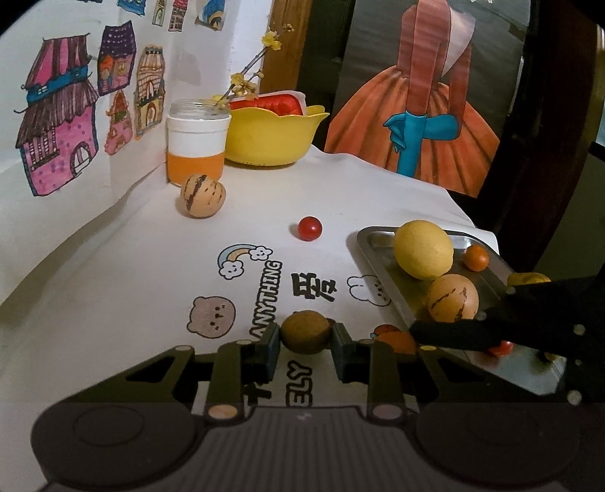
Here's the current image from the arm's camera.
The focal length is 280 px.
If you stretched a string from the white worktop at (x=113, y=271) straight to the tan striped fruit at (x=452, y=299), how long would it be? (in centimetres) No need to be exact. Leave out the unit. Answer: 27
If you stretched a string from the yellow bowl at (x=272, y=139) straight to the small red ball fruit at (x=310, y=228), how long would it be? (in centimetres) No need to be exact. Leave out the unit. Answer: 18
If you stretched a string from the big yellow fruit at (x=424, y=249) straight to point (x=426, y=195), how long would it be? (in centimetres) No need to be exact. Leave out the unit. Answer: 31
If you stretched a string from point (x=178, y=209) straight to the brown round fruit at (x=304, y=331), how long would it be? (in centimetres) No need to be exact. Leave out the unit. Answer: 22
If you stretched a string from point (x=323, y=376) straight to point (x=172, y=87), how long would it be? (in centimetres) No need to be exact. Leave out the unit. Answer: 36
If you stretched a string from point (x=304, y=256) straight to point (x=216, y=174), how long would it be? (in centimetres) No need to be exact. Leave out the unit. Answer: 18
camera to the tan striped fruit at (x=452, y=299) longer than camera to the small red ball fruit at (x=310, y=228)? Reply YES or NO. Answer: NO.
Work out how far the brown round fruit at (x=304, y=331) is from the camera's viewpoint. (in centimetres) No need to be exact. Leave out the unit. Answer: 15
